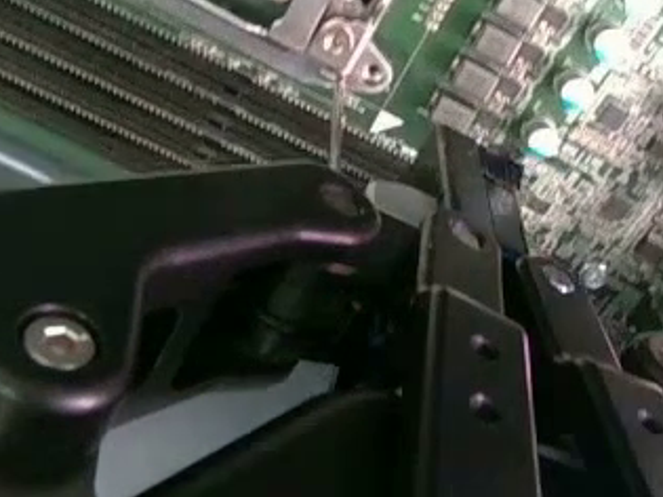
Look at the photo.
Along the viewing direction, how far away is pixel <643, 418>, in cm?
Roughly 9.3 centimetres.
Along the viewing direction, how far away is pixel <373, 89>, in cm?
Roughly 20.8 centimetres.
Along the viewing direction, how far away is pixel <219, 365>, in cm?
Roughly 10.5 centimetres.
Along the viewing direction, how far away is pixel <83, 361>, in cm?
Roughly 7.3 centimetres.
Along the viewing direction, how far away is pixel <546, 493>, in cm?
Roughly 8.6 centimetres.
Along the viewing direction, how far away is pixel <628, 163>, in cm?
Roughly 21.2 centimetres.
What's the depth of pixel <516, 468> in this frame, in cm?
7.6 centimetres or so.
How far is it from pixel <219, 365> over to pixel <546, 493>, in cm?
It's about 4.2 centimetres.
